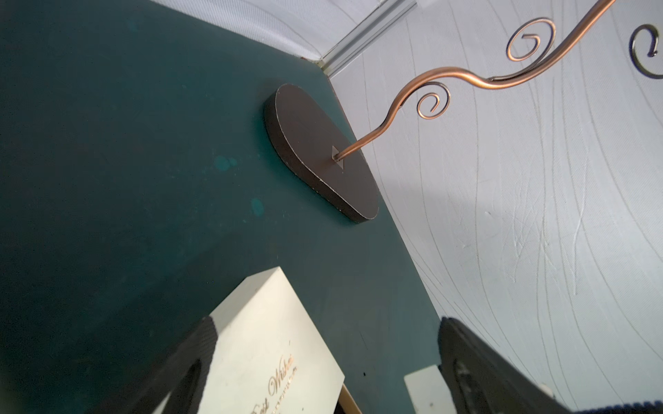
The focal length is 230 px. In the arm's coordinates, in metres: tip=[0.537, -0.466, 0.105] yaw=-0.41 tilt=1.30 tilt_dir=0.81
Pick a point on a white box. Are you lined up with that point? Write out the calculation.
White box: pixel (275, 371)
Going straight down, the gripper lands at: (262, 344)
Gap right in the image: about 0.010 m
Gap up in the image: about -0.011 m
Image right, in the arm's axes = (cos(yaw), sin(yaw)) = (cos(-0.41), sin(-0.41)) = (0.917, -0.399)
Image up, in the arm's axes = (-sin(yaw), cos(yaw)) = (0.399, 0.917)
Move = gap right * image right + gap up * image up = 0.010 * (0.917, -0.399) + (-0.011) * (0.399, 0.917) = (0.005, -0.014) m
Target = tip + move = (0.537, -0.466) + (0.005, -0.014) = (0.542, -0.480) m
Length of the move = sqrt(0.005^2 + (-0.014)^2) = 0.015 m
Lined up (within 0.02 m)? 0.015 < 0.02, so yes
